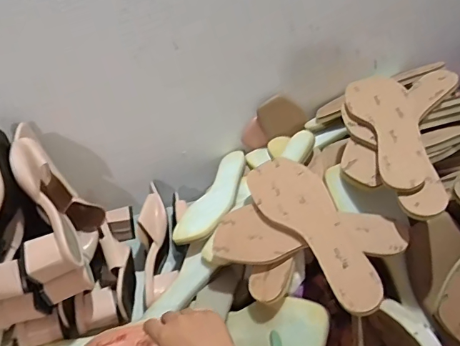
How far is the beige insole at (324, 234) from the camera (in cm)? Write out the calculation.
Edges: (261, 165), (380, 302)
Physical span ~ 22.9 cm
Span in the image = sqrt((380 - 261)**2 + (302 - 165)**2) = 181 px
Focal length ~ 420 px
Distance = focal length * physical span / span in the image = 420 * 22.9 / 181 = 53.1 cm
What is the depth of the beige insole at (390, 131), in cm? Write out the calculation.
Edges: (362, 79), (420, 187)
Physical span ~ 16.5 cm
Span in the image = sqrt((420 - 362)**2 + (187 - 79)**2) = 123 px
Distance = focal length * physical span / span in the image = 420 * 16.5 / 123 = 56.3 cm
